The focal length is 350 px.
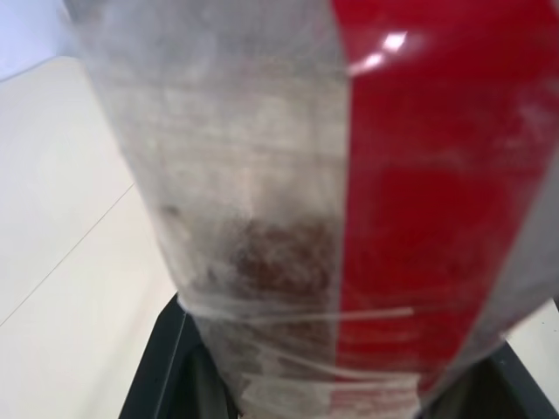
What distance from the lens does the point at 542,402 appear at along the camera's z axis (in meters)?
0.063

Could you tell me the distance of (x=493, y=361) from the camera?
62 mm

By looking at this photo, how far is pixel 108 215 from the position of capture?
348mm

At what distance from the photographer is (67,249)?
1.031ft

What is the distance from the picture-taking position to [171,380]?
0.195 ft

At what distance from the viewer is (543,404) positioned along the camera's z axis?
63 millimetres
